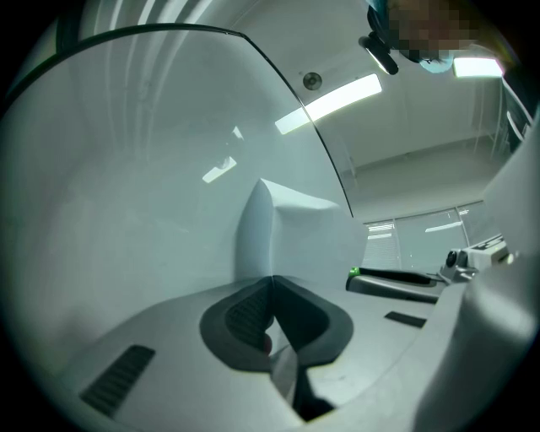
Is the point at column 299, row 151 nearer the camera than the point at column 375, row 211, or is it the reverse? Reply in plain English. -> Going with the point at column 299, row 151.
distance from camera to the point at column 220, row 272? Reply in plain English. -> It's roughly 76 mm from the lens.
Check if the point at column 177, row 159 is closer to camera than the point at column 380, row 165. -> Yes
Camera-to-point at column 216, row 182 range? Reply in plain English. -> It's about 84 mm away.
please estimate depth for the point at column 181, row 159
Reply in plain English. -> Estimated at 67 mm.
